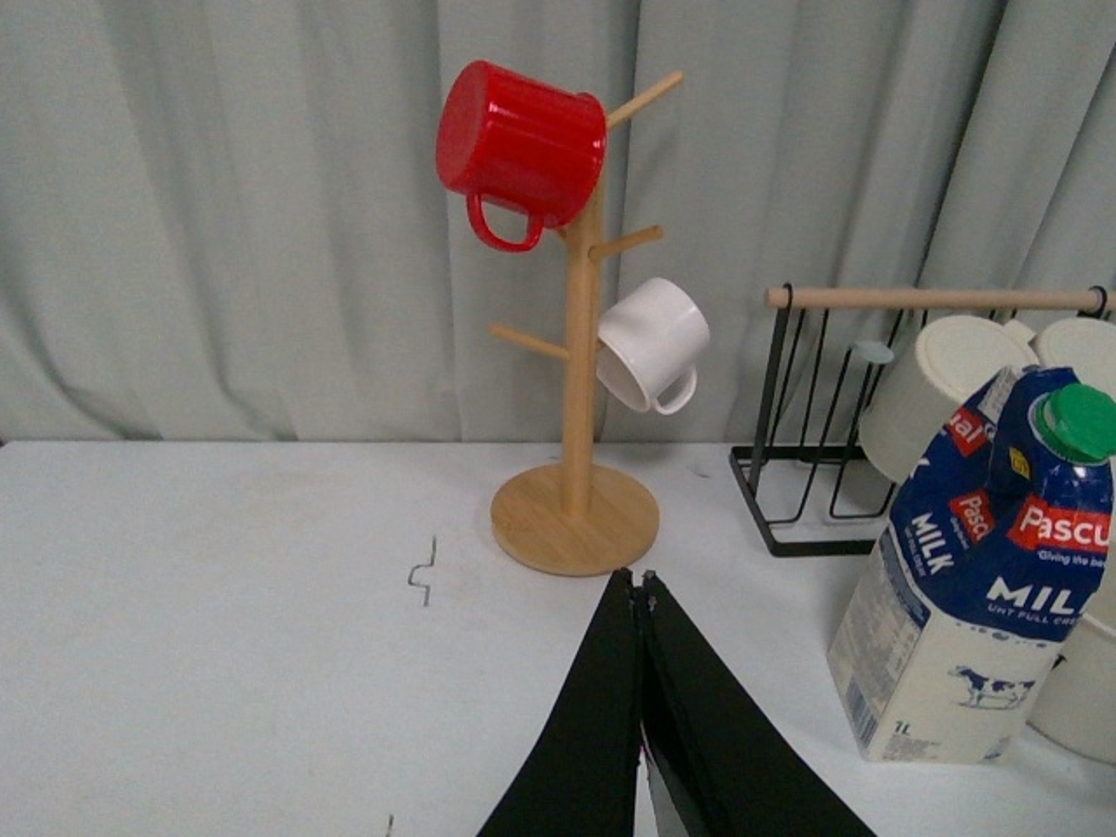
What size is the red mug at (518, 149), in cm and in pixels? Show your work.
Real size: about 8.4 cm
Edges: (488, 245), (540, 82)
Size in the image = sqrt((540 - 488)^2 + (245 - 82)^2) = 171 px
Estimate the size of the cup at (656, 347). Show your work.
Real size: about 8.5 cm
Edges: (612, 392), (697, 307)
Size in the image = sqrt((697 - 612)^2 + (392 - 307)^2) = 120 px
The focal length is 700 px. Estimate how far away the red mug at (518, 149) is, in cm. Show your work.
Depth = focal length * real size / size in the image = 700 * 8.4 / 171 = 34.4 cm
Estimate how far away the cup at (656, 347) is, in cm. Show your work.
Depth = focal length * real size / size in the image = 700 * 8.5 / 120 = 49.6 cm
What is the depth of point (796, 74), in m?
0.449
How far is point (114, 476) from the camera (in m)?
0.576
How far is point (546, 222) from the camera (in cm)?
39.0
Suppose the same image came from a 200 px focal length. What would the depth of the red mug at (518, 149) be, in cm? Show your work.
Depth = focal length * real size / size in the image = 200 * 8.4 / 171 = 9.8 cm
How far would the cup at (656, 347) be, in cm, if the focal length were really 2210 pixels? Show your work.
Depth = focal length * real size / size in the image = 2210 * 8.5 / 120 = 156.5 cm
